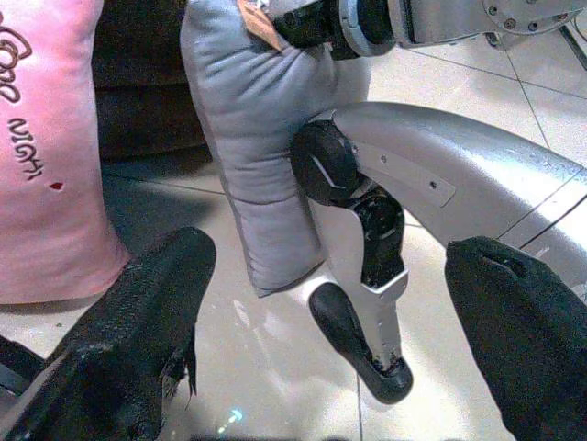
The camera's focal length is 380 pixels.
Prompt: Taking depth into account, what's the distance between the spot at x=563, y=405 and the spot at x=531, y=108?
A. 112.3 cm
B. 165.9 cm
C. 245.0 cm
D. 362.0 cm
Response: A. 112.3 cm

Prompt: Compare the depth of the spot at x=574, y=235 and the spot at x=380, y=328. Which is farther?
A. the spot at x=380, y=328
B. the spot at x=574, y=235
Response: A. the spot at x=380, y=328

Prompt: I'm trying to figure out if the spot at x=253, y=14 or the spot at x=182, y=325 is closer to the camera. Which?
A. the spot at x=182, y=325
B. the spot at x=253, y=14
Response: A. the spot at x=182, y=325

